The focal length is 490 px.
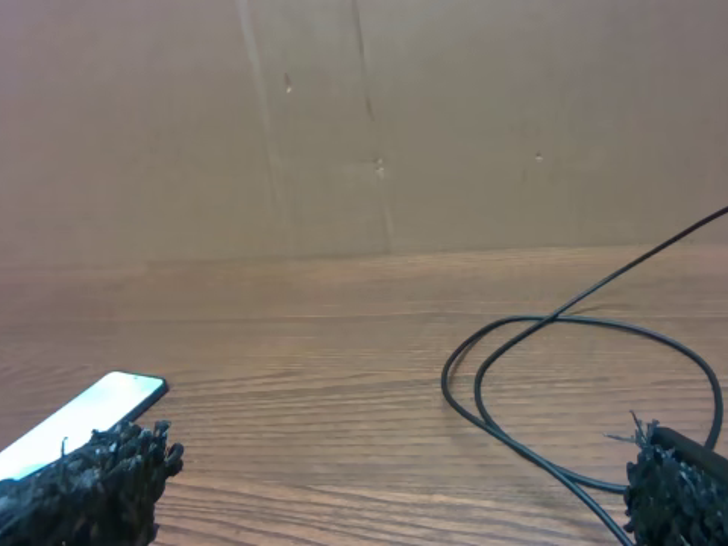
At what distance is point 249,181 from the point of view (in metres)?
0.649

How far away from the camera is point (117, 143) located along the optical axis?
675mm

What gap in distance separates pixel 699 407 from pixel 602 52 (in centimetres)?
35.7

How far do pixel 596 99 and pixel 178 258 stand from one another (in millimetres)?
585

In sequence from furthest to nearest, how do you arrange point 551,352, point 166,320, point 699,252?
point 166,320 > point 699,252 > point 551,352

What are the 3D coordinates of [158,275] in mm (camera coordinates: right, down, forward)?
(-286, 3, 712)

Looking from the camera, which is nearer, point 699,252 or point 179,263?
point 699,252

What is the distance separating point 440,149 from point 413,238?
11.7cm

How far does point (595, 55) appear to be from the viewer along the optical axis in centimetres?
48.3

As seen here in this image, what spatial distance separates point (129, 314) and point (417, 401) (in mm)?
400

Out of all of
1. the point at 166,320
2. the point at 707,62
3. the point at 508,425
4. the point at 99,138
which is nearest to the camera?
the point at 508,425

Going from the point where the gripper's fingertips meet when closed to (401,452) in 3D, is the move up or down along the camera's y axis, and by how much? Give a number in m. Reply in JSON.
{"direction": "down", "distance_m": 0.089}

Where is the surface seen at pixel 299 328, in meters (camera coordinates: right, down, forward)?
(-0.065, 0.057, 0.512)

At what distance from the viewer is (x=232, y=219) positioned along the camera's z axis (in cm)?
67.8

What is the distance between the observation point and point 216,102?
2.021 ft

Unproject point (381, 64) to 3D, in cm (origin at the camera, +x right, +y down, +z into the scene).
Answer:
(2.0, -23.2, 54.6)

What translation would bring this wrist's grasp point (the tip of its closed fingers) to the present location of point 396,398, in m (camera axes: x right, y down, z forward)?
(0.019, 0.064, 0.293)

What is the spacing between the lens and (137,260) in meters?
0.750

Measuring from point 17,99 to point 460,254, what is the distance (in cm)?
62.1

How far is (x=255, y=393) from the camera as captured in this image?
428 mm

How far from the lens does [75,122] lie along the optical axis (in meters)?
0.679

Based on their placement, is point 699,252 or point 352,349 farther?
point 699,252

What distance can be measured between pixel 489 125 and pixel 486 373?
291 millimetres

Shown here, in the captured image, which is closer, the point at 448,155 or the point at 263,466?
the point at 263,466

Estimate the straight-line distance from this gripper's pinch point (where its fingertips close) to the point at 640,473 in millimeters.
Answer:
47

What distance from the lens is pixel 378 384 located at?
407 millimetres

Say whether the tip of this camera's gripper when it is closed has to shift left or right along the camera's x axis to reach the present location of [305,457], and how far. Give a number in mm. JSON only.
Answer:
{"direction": "left", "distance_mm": 48}
